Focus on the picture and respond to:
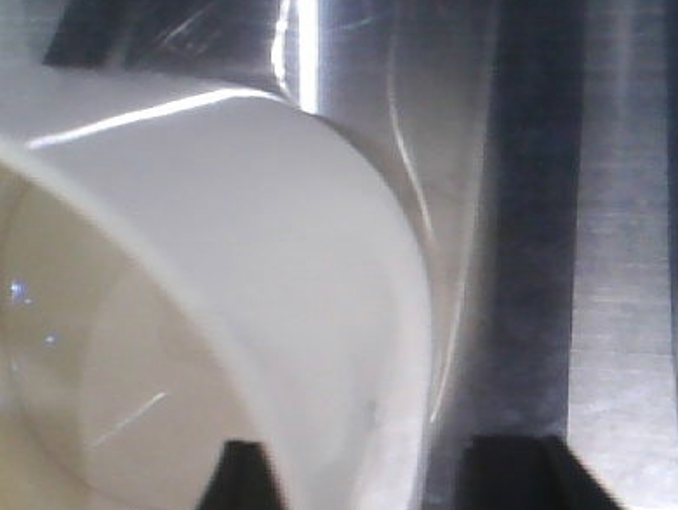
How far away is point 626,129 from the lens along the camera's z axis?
0.173 meters

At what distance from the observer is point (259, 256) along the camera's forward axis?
9.1 centimetres

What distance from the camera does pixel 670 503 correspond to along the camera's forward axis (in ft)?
0.602

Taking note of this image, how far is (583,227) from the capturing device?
0.586ft

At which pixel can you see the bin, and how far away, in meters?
[148,317], 0.209 meters

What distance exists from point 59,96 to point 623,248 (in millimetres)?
119

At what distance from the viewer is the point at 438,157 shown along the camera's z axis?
0.604ft

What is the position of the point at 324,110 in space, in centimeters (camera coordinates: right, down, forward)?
(-0.3, -3.1, 18.8)

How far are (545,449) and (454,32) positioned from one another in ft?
0.340

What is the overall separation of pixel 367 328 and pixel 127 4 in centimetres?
9.8

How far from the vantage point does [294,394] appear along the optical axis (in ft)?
0.321

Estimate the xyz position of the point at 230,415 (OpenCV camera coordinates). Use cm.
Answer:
(-2.6, 3.8, 20.6)

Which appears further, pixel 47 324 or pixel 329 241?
pixel 47 324

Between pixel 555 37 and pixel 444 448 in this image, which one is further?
pixel 444 448

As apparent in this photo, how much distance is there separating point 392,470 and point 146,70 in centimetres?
10.1

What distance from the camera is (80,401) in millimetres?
221

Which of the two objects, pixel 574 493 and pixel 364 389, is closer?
pixel 574 493

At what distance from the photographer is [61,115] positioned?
89mm
